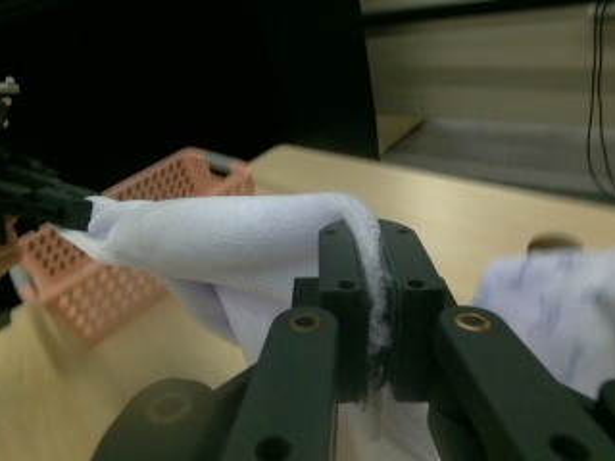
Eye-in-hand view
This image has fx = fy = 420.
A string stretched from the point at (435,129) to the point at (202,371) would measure 200.9 cm.
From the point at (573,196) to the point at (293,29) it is 109.1 cm.
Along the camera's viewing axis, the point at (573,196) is 140.1 cm out.
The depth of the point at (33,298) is 44.8 cm.
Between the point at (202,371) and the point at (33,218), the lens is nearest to the point at (33,218).
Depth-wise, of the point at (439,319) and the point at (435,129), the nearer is the point at (439,319).
